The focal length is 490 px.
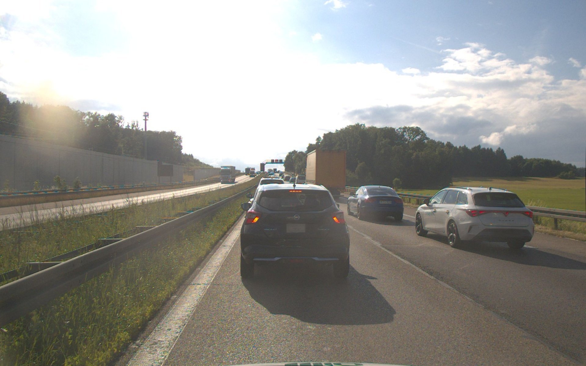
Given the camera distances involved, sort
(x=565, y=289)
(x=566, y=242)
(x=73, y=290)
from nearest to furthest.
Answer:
(x=73, y=290)
(x=565, y=289)
(x=566, y=242)

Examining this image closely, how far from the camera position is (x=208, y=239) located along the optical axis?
475 inches

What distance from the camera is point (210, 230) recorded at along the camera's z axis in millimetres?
13061

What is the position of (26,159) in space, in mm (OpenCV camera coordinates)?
(-27450, -2030, 49770)

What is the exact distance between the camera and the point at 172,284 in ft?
22.9

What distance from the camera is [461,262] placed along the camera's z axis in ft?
31.5

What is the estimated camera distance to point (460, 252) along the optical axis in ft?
36.4

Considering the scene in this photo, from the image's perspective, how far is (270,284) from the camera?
7.44m

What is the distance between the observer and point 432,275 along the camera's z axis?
814cm

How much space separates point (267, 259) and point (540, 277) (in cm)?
457

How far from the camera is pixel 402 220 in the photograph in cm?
2001

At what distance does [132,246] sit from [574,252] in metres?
9.70

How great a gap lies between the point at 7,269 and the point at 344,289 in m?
4.29

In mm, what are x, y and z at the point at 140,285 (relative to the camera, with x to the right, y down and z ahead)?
(-1991, 1280, 6240)

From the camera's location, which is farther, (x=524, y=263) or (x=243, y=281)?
(x=524, y=263)

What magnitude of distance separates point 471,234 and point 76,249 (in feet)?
27.3

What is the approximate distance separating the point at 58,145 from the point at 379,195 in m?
48.9

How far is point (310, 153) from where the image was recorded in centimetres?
4123

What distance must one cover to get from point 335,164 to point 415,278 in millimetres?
33498

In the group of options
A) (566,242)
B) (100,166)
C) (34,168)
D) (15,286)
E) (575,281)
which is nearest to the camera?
(15,286)

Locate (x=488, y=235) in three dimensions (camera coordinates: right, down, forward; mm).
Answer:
(4272, 1188, 11044)

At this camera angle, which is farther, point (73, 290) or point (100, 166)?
point (100, 166)

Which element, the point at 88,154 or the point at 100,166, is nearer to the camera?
the point at 88,154
